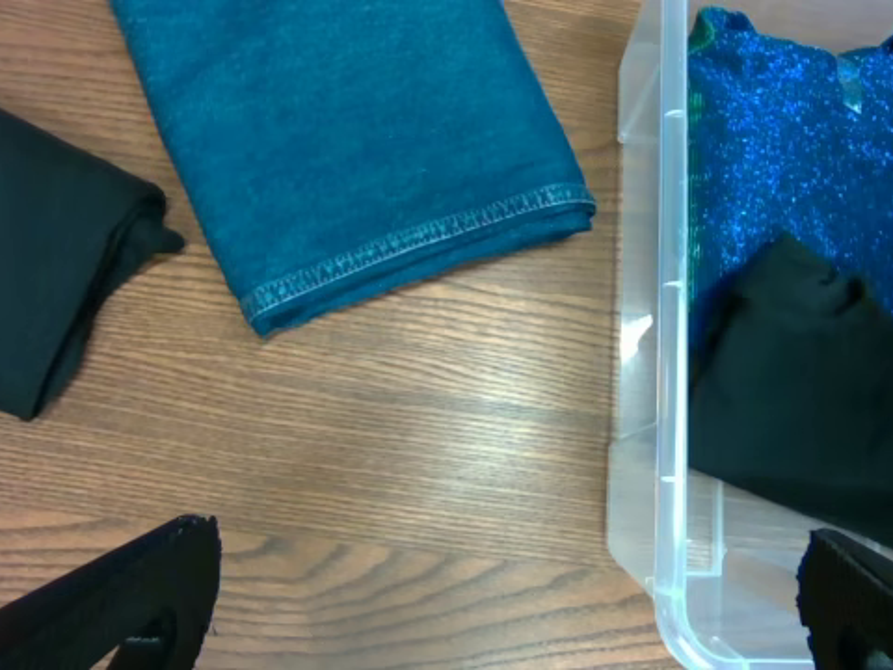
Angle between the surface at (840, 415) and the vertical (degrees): 79
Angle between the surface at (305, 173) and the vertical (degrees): 87
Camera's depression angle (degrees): 78
